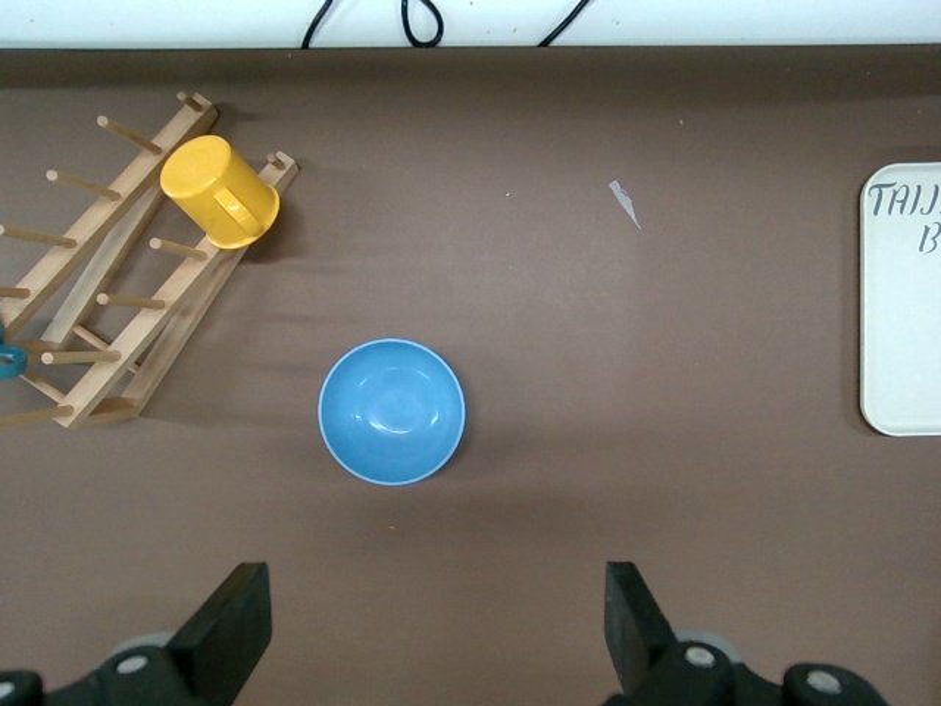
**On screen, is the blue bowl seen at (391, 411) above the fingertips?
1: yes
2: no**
1: yes

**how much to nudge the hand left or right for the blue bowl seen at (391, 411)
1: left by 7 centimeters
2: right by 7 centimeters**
1: left by 7 centimeters

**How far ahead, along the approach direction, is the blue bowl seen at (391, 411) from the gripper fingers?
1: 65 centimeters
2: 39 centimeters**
2: 39 centimeters

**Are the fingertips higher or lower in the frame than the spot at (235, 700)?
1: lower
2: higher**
2: higher

